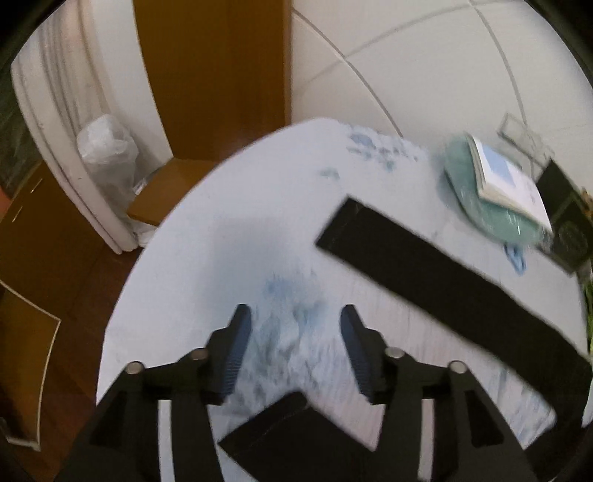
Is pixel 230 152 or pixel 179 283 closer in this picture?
pixel 179 283

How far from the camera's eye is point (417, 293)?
0.249 metres

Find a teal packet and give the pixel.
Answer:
[480,203]

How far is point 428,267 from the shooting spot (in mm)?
267

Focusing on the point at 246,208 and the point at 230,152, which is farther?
the point at 230,152

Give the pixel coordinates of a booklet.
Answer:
(508, 178)

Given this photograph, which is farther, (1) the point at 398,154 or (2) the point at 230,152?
(2) the point at 230,152

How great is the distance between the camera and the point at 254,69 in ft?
1.301

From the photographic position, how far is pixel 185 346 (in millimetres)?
213

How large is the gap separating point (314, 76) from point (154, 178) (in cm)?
58.4

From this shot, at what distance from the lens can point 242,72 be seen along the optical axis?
1.320 ft

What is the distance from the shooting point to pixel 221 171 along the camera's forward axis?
355 millimetres

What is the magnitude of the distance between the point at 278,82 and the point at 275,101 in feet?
0.177

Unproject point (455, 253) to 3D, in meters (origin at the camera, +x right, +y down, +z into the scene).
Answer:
(0.239, -0.001, 0.280)

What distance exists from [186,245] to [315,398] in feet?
0.789

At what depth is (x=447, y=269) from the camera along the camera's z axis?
0.265m

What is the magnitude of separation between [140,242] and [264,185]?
45.74 inches

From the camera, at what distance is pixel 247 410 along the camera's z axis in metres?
0.182

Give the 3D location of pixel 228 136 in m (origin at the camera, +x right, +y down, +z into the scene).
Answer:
(-0.186, -0.330, 0.566)
